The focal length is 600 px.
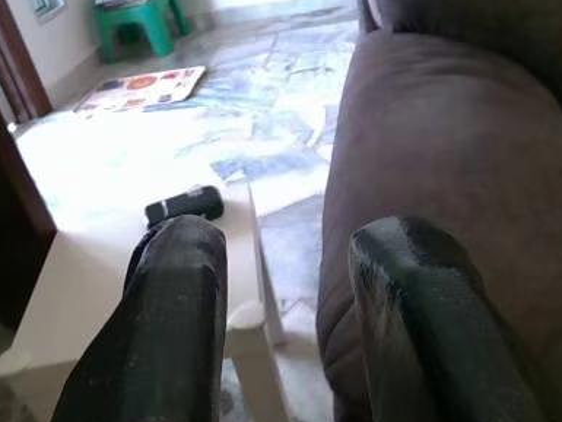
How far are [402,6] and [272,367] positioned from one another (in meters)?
0.518

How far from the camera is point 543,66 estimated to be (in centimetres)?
80.7

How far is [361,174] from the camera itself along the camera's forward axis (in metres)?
0.527

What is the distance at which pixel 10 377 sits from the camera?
736 millimetres

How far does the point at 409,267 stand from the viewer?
0.081 metres

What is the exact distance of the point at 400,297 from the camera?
7.6 centimetres

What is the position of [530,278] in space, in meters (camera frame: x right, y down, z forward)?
(0.160, 0.043, 0.389)

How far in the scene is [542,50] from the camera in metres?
0.800

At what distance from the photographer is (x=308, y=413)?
40.01 inches

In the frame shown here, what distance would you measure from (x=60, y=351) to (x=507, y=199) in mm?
569

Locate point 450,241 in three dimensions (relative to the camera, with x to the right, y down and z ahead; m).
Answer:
(0.026, 0.005, 0.091)

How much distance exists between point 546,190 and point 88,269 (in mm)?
649

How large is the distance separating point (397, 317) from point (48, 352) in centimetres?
76.0

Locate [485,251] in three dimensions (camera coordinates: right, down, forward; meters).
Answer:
(0.138, 0.027, 0.408)

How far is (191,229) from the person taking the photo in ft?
0.307

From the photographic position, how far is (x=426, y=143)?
21.00 inches

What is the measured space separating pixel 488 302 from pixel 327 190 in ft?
1.639

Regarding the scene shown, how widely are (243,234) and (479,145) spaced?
0.426 metres
